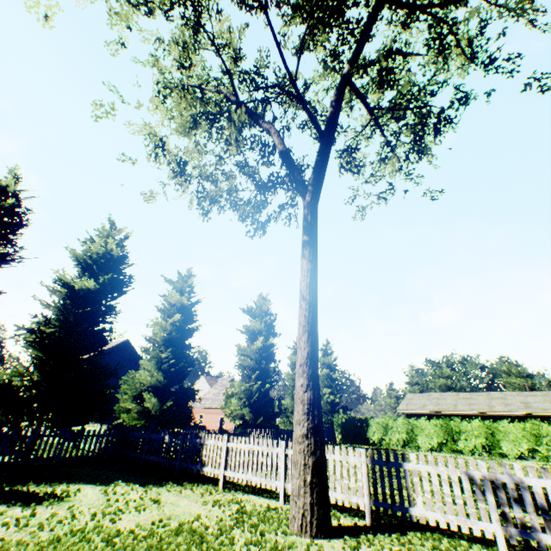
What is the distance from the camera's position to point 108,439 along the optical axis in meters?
12.4

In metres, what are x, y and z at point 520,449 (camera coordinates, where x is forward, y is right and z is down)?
(22.44, 19.95, 14.20)

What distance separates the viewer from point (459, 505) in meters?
5.55

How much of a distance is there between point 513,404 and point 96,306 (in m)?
36.4

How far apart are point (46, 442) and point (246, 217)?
1173cm

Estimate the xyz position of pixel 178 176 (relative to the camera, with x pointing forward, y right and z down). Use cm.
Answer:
(1462, -514, -528)

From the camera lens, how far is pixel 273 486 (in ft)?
26.2

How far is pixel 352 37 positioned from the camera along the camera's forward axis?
10250mm

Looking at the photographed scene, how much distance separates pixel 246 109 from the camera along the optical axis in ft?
38.2

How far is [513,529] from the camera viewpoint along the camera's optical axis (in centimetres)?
498

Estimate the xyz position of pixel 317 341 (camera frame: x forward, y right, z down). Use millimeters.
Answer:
(7293, 1105, 1743)

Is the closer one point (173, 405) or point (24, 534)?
point (24, 534)

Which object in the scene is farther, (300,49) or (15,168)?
(15,168)

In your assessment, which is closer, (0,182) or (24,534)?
(24,534)

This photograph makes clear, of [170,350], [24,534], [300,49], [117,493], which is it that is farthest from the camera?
[170,350]

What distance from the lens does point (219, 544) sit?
468cm

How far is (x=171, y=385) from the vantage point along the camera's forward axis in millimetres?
17938

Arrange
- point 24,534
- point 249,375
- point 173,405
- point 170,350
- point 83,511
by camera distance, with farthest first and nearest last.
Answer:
point 249,375
point 170,350
point 173,405
point 83,511
point 24,534

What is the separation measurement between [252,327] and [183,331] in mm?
7921

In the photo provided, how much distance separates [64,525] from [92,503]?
1559 millimetres

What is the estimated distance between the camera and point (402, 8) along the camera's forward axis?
1014cm

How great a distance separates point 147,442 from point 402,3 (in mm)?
20074

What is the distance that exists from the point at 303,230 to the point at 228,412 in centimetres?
2053
